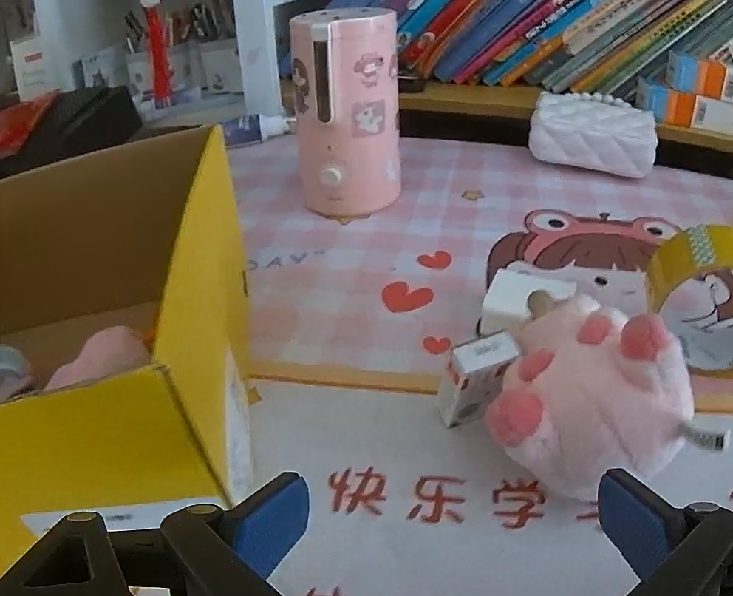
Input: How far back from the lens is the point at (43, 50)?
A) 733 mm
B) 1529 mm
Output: A
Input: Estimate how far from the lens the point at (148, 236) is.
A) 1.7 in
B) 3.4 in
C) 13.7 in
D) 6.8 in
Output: C
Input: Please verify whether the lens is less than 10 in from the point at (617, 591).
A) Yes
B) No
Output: A
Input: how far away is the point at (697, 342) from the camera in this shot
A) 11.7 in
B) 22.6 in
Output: A
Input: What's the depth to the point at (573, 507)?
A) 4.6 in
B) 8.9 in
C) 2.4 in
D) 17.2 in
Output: B
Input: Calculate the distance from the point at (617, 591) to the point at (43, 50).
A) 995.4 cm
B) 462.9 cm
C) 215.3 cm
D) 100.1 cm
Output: D
